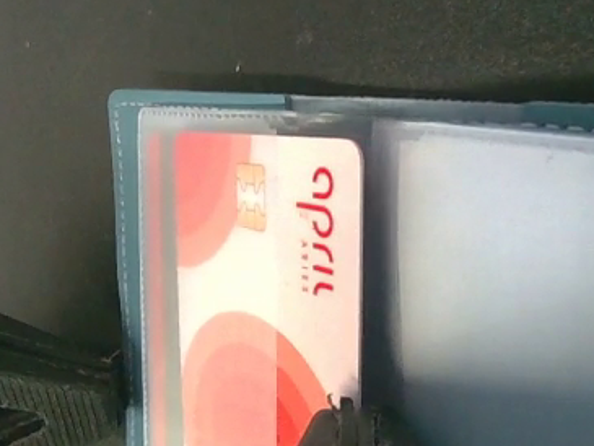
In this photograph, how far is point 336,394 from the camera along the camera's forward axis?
98 mm

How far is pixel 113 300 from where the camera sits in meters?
0.175

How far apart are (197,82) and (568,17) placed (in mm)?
82

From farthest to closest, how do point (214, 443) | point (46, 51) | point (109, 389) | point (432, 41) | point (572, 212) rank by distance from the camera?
1. point (46, 51)
2. point (109, 389)
3. point (214, 443)
4. point (432, 41)
5. point (572, 212)

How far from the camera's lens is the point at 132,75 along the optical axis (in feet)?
0.523

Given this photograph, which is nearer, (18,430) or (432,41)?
(432,41)

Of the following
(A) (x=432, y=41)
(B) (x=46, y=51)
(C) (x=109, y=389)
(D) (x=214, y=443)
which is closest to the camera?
(A) (x=432, y=41)

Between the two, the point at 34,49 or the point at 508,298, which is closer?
the point at 508,298

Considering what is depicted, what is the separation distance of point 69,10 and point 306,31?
0.101 metres

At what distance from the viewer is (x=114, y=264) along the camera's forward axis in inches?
6.80

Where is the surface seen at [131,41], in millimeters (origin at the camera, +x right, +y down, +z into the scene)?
(-41, -45, 159)

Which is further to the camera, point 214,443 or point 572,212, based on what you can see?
point 214,443

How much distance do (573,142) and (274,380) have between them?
0.206 ft

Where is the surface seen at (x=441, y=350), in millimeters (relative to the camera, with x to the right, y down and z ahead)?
(20, 18, 87)

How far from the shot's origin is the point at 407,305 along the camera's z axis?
0.298ft

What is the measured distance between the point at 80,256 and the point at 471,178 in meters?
0.137

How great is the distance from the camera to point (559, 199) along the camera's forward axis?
0.072 m

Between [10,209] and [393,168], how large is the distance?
180 millimetres

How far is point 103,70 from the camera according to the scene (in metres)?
0.170

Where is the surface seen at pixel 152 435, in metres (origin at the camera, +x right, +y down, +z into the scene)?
(-0.033, 0.048, 0.146)

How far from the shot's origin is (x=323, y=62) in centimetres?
11.0

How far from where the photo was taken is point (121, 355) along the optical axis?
15.9 cm
